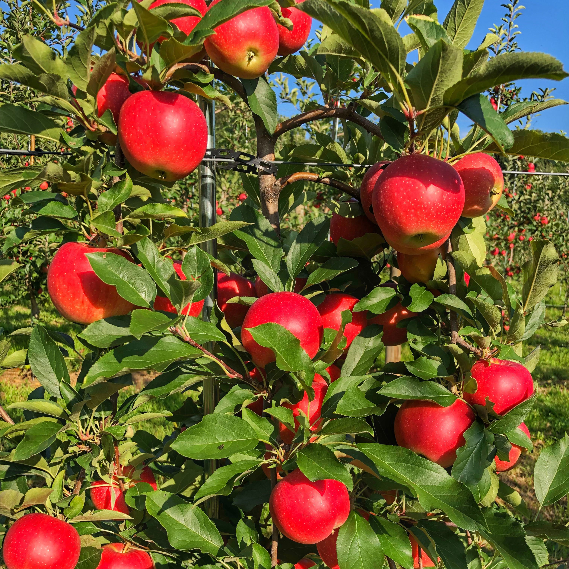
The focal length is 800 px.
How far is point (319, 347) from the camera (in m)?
0.712
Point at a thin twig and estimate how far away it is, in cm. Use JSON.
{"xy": [317, 180], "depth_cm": 77.5}
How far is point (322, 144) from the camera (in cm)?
88.9
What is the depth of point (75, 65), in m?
0.642
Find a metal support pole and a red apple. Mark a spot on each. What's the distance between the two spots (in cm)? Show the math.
Metal support pole: pixel (212, 250), depth ≈ 77.4 cm
Red apple: pixel (418, 203), depth ≈ 65.8 cm
Difference across the image ≈ 18.4 cm
Depth difference = 77.4 − 65.8 = 11.6 cm
Straight-line distance = √(difference across the image² + depth difference²) = √(18.4² + 11.6²) = 21.8 cm
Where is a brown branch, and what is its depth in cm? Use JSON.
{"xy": [328, 114], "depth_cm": 78.6}
